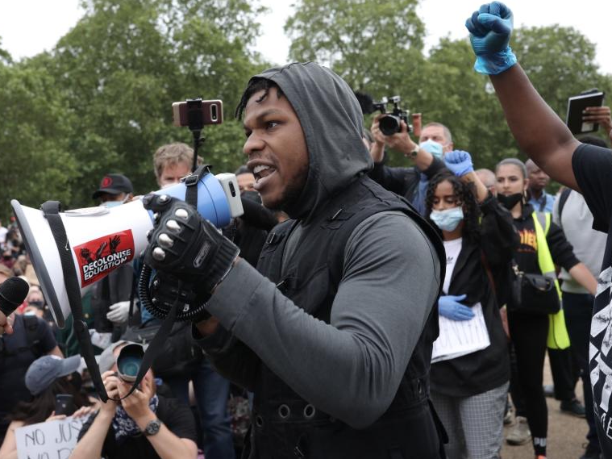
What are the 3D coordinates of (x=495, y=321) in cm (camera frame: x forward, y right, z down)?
(403, 112, 54)

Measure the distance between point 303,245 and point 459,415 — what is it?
96.4 inches

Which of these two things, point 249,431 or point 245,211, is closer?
point 249,431

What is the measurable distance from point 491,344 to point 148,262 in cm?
300

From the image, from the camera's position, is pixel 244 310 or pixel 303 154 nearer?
pixel 244 310

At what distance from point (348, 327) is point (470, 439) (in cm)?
272

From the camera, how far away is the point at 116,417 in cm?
367

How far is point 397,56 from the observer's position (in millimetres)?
28401

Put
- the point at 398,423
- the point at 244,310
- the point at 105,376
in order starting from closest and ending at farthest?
the point at 244,310 < the point at 398,423 < the point at 105,376

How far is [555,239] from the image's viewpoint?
218 inches

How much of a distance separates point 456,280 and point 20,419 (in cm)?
288

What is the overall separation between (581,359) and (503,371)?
1913mm

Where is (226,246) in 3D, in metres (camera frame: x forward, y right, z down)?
(1.41, -0.17, 0.04)

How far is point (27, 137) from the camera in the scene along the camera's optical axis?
21326mm

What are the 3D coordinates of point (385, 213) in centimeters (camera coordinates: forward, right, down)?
(172, 20, -4)

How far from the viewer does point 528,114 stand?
8.04 ft

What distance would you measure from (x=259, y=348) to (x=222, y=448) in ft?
11.7

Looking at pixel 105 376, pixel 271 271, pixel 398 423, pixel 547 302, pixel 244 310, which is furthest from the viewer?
pixel 547 302

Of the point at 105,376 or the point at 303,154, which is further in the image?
the point at 105,376

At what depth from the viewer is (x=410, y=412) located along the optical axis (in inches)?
71.4

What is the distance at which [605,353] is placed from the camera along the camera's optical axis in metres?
1.98

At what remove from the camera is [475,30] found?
2.33 metres

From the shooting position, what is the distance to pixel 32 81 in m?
22.9
